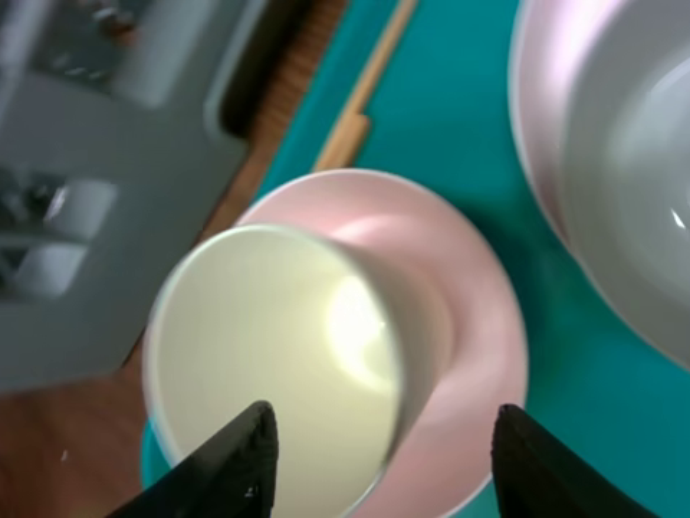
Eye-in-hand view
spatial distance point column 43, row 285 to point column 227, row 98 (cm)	11.1
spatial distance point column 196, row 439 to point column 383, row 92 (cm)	14.9
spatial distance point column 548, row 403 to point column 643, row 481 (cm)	4.0
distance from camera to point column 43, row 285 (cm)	20.5
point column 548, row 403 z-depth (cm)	16.9
